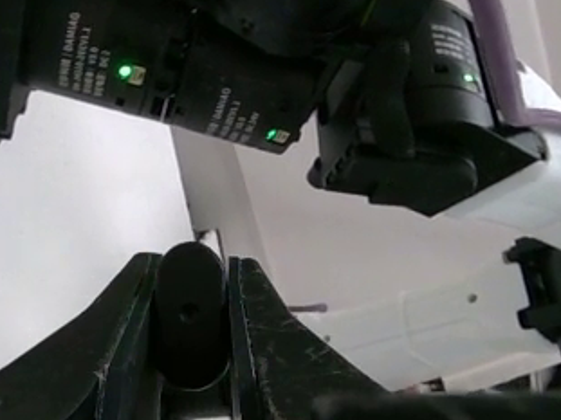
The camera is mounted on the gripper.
Q: Give the depth of the spot at pixel x=522, y=278 relative to the camera.
A: 47.2 cm
Q: How far is the spot at pixel x=401, y=9 from me, looking through this camera?
A: 23.2 cm
Q: Please estimate how far the spot at pixel x=455, y=177 lies from the spot at pixel x=529, y=229.
A: 11.0 cm
Q: Check whether the spot at pixel x=515, y=210 lies at a greater depth than the spot at pixel x=20, y=89. (yes/no)
A: yes
Q: How far is the spot at pixel x=365, y=219 from me, looking through this camera?
A: 92.9 cm
Q: Give me the range from the camera to the spot at pixel x=455, y=177.
A: 26.8 cm
Q: Between the spot at pixel x=522, y=278 and the spot at pixel x=401, y=9, how far is it?
A: 28.9 cm
